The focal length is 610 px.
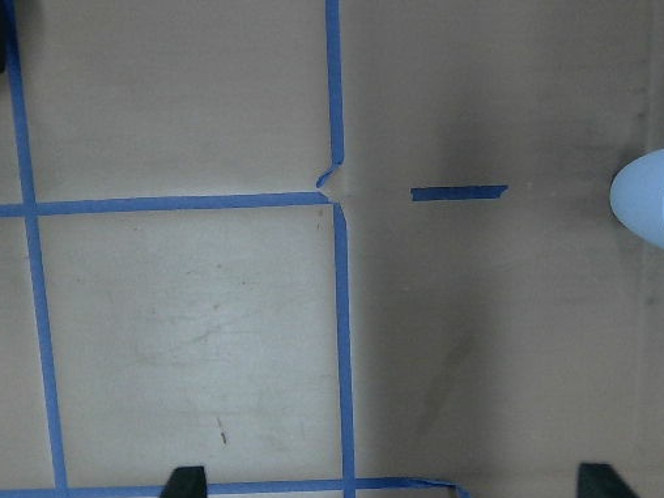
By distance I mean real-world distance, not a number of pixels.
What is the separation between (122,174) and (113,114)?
46mm

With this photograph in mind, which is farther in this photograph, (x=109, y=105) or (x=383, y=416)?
(x=383, y=416)

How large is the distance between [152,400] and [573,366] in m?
0.343

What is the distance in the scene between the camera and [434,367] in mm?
488

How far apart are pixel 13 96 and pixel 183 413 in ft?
0.918

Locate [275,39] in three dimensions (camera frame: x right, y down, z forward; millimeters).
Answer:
(-42, -156, 455)

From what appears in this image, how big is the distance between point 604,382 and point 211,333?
1.053 feet

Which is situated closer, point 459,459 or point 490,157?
point 490,157

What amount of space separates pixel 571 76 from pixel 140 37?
12.77 inches

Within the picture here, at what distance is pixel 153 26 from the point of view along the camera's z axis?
0.456 metres

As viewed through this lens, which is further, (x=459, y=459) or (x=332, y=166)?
(x=459, y=459)

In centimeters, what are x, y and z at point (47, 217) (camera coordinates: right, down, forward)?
(-22.1, -2.4, 47.9)

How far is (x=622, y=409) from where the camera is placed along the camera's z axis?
489 mm

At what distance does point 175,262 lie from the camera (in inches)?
18.95

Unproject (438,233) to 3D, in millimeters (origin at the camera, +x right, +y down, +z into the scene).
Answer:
(83, -12, 472)

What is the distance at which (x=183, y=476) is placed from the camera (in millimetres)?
139

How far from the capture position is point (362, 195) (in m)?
0.470

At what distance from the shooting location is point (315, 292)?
0.482m

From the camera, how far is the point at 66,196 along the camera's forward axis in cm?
47.6

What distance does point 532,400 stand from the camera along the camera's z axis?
0.490m

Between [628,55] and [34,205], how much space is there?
1.532 feet
